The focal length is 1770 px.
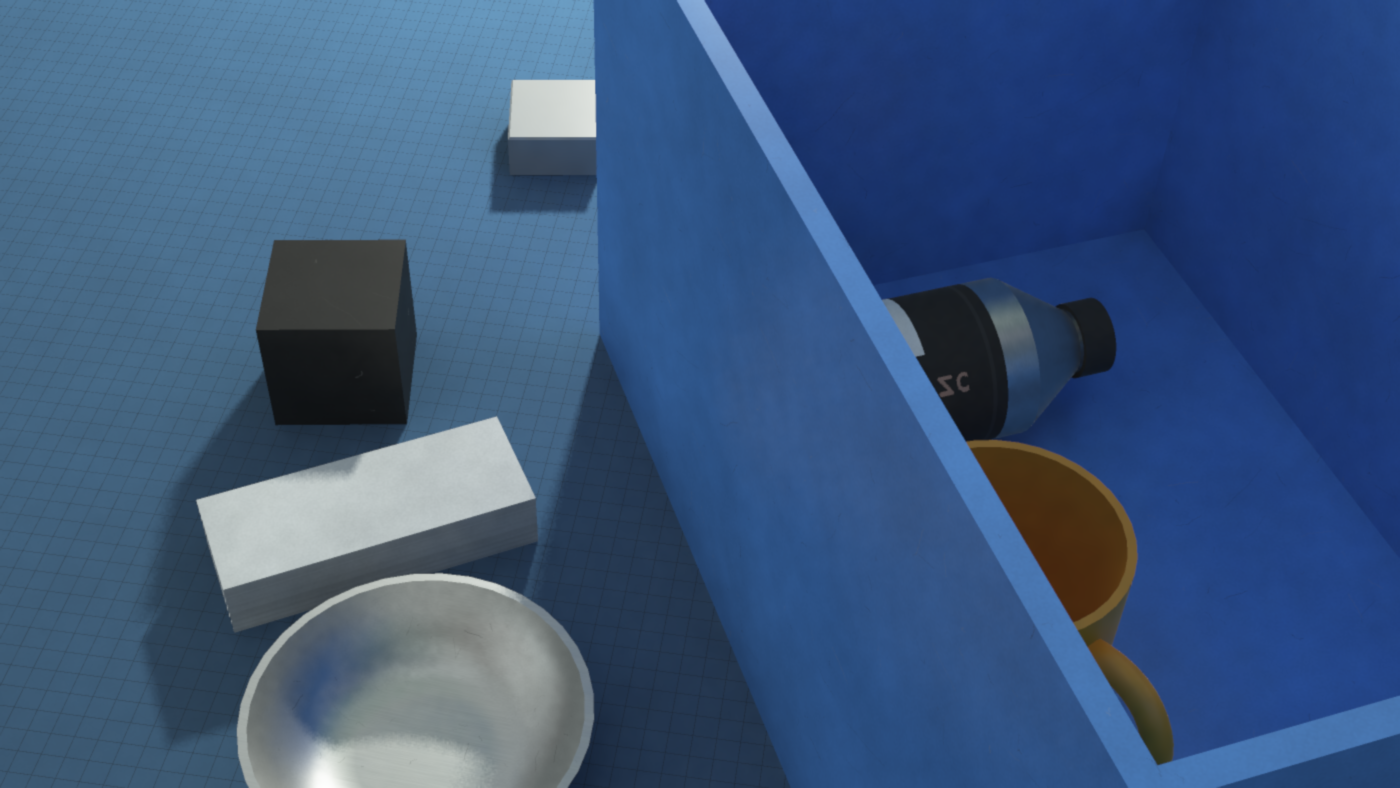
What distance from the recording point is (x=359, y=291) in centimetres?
68.1

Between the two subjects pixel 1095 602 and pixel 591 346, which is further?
pixel 591 346

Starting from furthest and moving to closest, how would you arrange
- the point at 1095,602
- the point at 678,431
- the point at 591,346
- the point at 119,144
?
the point at 119,144
the point at 591,346
the point at 678,431
the point at 1095,602

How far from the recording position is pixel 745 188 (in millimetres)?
498

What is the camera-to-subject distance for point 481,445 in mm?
663

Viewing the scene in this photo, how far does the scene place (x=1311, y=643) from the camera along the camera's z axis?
2.085ft

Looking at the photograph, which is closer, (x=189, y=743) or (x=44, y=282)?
(x=189, y=743)

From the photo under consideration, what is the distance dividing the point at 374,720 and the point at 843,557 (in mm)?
202

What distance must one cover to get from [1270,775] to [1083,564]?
0.814 feet

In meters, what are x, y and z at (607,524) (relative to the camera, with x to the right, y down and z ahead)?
(-0.035, 0.049, 0.670)

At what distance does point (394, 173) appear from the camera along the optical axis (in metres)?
0.815

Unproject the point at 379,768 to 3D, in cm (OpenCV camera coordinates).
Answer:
(-10.6, 12.4, 58.7)

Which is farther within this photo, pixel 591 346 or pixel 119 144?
pixel 119 144

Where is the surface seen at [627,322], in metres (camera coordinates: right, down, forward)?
(-0.028, -0.028, 0.685)

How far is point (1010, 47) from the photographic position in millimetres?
696

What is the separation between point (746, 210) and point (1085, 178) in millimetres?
304

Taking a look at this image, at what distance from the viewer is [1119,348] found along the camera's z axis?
741mm

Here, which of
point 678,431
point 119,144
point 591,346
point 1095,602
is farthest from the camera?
point 119,144

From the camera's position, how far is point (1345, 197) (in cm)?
65.0

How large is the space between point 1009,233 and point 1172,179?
7.3 cm

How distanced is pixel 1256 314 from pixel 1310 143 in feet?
0.280

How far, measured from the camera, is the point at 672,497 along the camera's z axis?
26.51 inches

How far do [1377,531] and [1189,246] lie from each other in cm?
15.3
